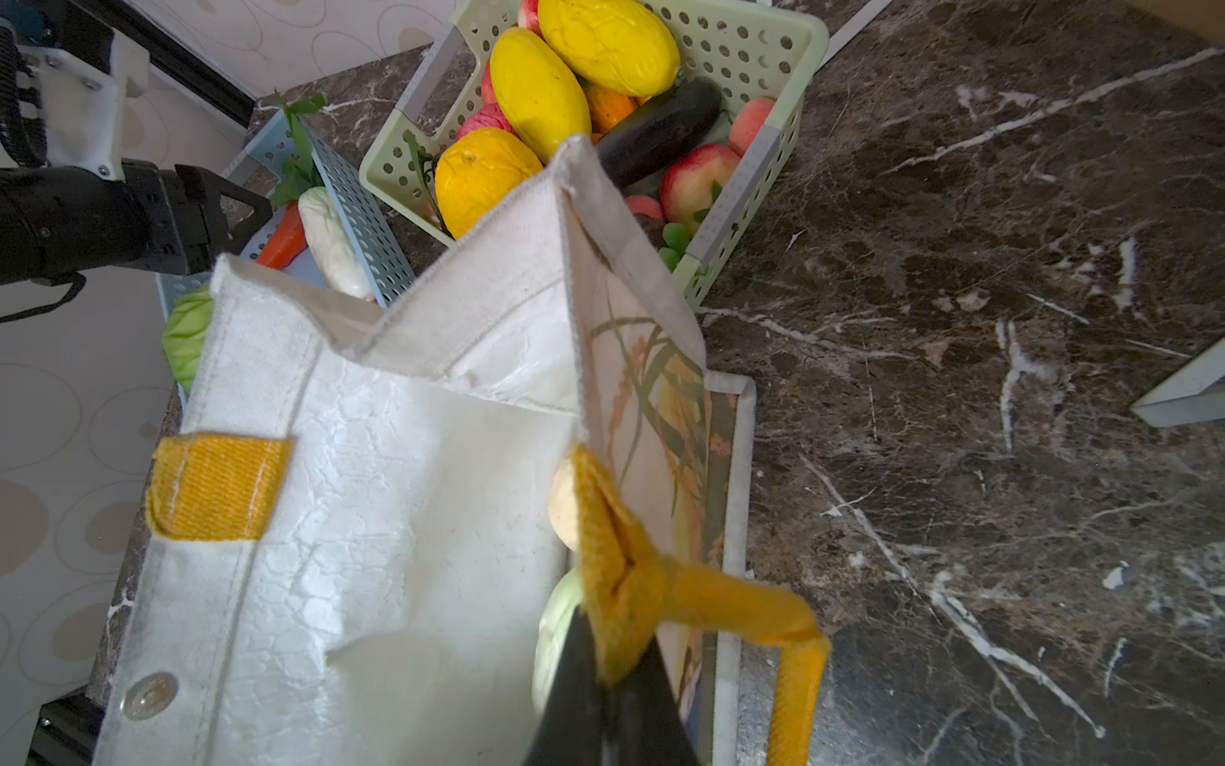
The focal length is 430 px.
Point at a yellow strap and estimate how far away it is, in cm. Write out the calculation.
Pixel: (214, 488)
Opposite edges: (213, 540), (222, 435)
Apparent span = sqrt((222 - 213)^2 + (540 - 435)^2) = 105 px
True span ≈ 4.1 cm
Depth = focal length * true span / apparent span = 430 * 4.1 / 105 = 16.8 cm
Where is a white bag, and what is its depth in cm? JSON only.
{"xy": [342, 639], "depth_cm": 20.9}
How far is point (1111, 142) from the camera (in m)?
0.251
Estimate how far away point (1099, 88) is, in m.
0.259
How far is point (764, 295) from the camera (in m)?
0.301
